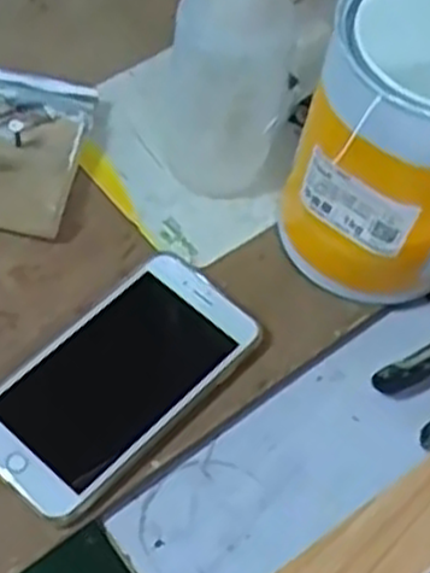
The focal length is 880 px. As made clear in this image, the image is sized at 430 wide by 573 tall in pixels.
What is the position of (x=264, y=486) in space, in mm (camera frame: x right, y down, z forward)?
(26, 104, 455)

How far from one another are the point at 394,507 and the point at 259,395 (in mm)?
185

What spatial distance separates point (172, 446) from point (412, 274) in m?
0.16

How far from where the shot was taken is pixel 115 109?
569mm

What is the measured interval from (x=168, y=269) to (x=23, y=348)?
0.09 meters

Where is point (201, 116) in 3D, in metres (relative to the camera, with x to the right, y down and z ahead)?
(-0.008, -0.092, 0.504)

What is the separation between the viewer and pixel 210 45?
464 millimetres

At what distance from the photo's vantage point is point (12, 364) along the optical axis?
45.4 centimetres

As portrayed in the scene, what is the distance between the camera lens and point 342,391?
0.48 metres

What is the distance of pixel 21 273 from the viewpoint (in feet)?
1.61

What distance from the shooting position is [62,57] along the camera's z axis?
608mm

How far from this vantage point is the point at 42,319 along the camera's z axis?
0.47 m

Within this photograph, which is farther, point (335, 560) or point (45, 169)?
point (45, 169)

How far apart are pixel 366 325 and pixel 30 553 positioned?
0.738 feet

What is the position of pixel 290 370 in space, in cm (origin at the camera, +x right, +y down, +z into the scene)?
(4.1, 4.6, 48.2)

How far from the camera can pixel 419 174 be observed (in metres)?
0.45

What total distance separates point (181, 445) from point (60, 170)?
0.18m

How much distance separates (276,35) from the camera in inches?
18.20
